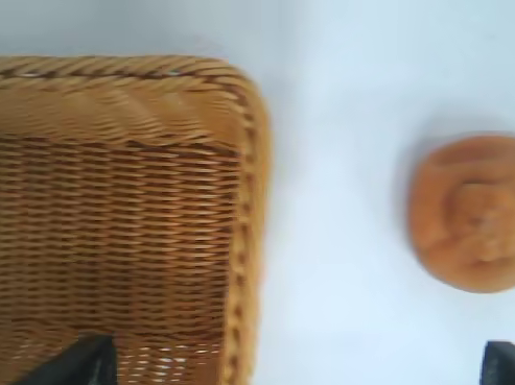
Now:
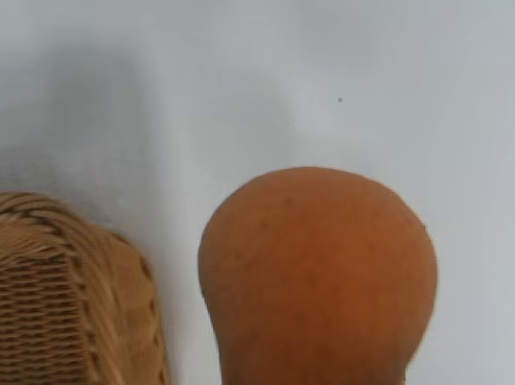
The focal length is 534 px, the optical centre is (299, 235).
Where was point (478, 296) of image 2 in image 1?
out of view
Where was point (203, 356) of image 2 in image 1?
[295, 263]
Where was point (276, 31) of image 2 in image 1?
out of view
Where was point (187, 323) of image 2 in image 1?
[284, 231]
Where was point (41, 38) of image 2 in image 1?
out of view
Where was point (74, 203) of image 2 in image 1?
hidden
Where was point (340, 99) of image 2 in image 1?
[477, 34]
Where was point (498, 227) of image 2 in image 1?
out of view
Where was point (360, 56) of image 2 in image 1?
out of view
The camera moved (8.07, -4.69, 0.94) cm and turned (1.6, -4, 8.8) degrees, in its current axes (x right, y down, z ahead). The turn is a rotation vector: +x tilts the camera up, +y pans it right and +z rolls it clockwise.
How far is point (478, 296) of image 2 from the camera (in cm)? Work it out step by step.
In image 1: out of view, so can't triangulate
Depth ≈ 28.0 cm
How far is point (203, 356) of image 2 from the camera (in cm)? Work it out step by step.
In image 1: (295, 263)
Lens distortion: small
With the camera's turn undone = (295, 263) rotated by (-1.6, 4, -8.8) degrees = (338, 275)
Disparity in x = 338 - 203 = 135 px
Pixels from centre = 338 - 299 = 39 px
Depth = (focal length · move right - pixels from centre · move ahead) / disparity = (534 · 8.07 - 39 · 0.94) / 135 = (4309.38 - 36.66) / 135 = 4272.72 / 135 = 31.6 cm
